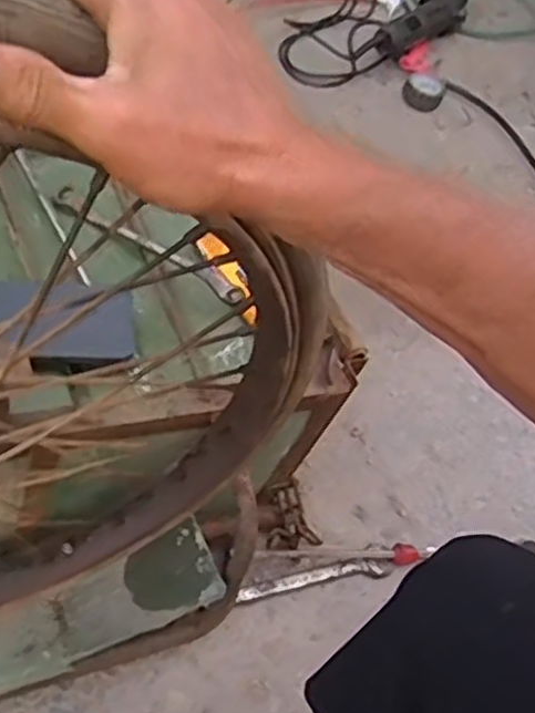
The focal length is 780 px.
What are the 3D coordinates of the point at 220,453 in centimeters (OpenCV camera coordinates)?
(-3.7, 7.8, 61.9)

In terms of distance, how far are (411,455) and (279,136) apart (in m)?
0.823

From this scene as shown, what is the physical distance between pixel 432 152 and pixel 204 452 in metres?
0.977

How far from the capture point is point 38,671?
737 millimetres

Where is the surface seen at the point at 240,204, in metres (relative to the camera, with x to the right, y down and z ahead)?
(-0.011, -0.059, 0.312)

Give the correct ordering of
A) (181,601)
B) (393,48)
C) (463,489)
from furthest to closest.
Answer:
(393,48)
(463,489)
(181,601)

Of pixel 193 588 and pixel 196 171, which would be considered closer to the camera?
pixel 196 171

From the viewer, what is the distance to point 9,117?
295mm

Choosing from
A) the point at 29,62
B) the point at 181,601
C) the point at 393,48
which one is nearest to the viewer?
the point at 29,62

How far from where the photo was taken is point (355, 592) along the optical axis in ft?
3.106

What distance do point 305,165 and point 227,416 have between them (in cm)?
31.2

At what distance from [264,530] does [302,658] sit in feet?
0.515

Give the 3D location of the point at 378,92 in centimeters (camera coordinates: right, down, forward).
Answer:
(20.0, -47.9, 149.0)

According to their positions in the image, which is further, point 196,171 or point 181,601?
point 181,601

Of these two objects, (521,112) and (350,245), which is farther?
(521,112)

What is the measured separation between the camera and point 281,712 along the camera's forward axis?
86.1 centimetres

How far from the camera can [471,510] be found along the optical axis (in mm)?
1055

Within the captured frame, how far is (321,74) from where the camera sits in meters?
1.521

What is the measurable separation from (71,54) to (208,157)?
0.071m

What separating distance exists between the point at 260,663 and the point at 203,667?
0.068m

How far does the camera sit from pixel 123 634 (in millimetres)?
751

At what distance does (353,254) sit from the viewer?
0.321 m

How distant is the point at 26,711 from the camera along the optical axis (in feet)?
2.691
